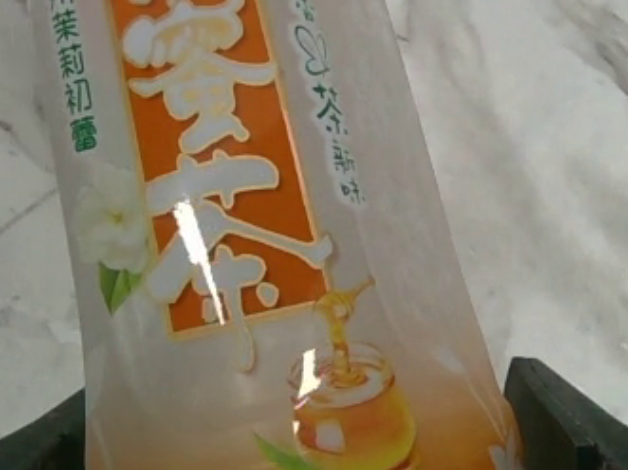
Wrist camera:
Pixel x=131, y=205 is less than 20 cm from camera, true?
yes
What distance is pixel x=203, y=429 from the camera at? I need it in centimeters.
9.2 cm
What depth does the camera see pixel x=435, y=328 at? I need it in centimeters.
10.2 cm
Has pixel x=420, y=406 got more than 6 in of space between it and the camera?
no
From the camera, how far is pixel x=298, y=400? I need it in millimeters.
92 mm
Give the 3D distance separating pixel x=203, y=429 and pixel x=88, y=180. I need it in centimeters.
3.5 cm
